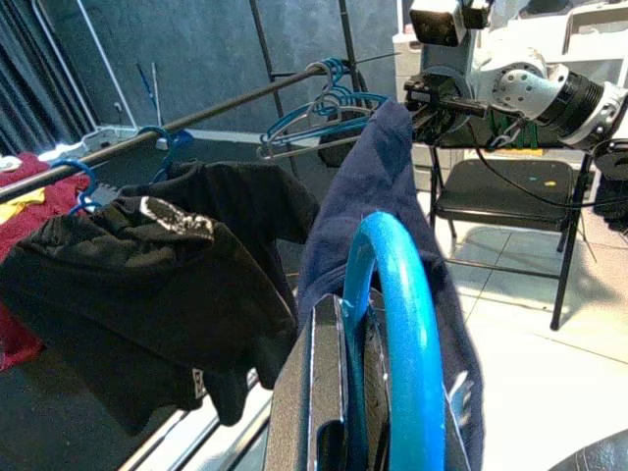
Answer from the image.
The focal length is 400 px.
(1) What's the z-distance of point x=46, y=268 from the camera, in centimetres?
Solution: 54.9
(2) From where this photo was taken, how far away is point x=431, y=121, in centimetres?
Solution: 37.4
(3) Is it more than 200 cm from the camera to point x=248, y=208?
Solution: no
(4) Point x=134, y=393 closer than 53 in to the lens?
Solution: yes
